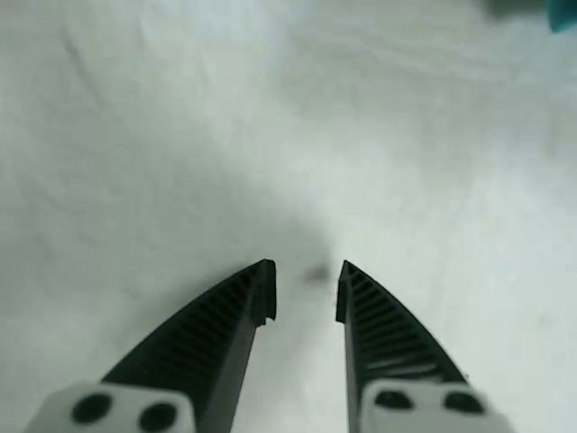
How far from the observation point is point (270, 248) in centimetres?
12.9

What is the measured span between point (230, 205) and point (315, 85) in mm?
45

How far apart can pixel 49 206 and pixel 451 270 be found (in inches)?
5.03

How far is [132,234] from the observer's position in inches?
4.92

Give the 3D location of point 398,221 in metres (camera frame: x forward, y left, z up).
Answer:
(0.132, -0.033, -0.001)

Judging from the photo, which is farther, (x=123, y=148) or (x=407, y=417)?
(x=123, y=148)

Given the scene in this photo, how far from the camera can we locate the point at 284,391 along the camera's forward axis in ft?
0.440

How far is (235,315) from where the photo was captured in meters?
0.104

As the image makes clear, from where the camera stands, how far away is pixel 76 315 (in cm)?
12.6

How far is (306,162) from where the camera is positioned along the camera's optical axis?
0.419 ft

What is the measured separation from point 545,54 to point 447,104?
1.43 inches

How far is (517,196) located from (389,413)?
95 millimetres

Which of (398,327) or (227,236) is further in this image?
(227,236)

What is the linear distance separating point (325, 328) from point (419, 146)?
2.62 inches

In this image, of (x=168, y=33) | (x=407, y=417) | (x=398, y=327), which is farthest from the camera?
(x=168, y=33)

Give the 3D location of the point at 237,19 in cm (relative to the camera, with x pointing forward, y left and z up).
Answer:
(12.1, 1.8, 5.9)

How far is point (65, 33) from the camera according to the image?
0.385 ft

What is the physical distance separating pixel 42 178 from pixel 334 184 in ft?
0.288

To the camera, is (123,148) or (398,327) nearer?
(398,327)

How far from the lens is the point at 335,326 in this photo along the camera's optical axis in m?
0.134

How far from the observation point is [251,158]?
126 mm

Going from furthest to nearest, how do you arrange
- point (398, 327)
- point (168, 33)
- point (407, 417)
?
1. point (168, 33)
2. point (398, 327)
3. point (407, 417)

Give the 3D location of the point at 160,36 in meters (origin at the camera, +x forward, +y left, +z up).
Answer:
(0.120, 0.040, 0.053)
